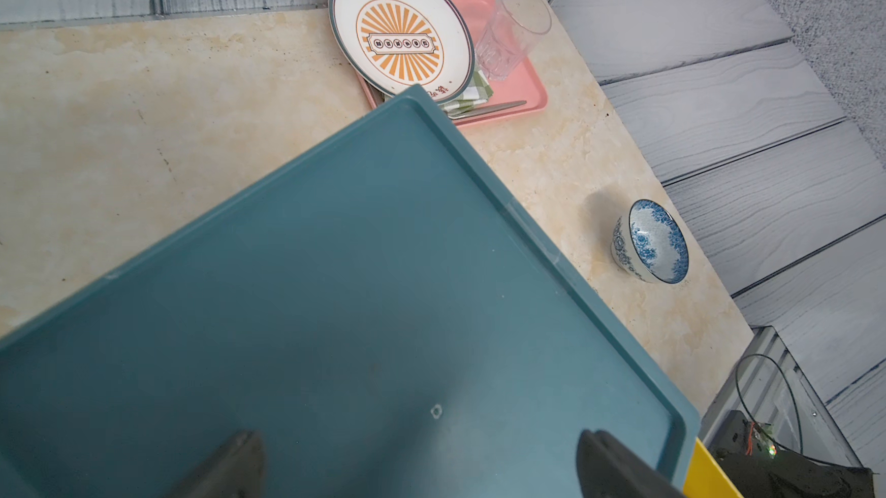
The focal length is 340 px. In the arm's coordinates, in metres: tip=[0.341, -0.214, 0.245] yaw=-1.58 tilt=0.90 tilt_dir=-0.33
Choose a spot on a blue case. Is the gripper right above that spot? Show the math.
Blue case: at (369, 294)
Spot straight below the gripper: (390, 432)
Gap right in the picture ≈ -0.008 m
Gap up in the picture ≈ 0.041 m
Picture right, in the arm's axes = (cos(yaw), sin(yaw)) = (cos(-1.58), sin(-1.58)) = (-0.009, -1.000)
Picture up, in the arm's axes = (-sin(yaw), cos(yaw)) = (1.000, -0.009)
Move = gap right × picture right + gap up × picture up = -0.008 × (-0.009, -1.000) + 0.041 × (1.000, -0.009) = (0.041, 0.008) m
New position = tip + move = (0.341, -0.214) + (0.041, 0.008) = (0.382, -0.206) m
Distance to move = √(0.041² + 0.008²) = 0.042 m
Lined up (within 0.02 m)? 0.042 ≥ 0.02, so no
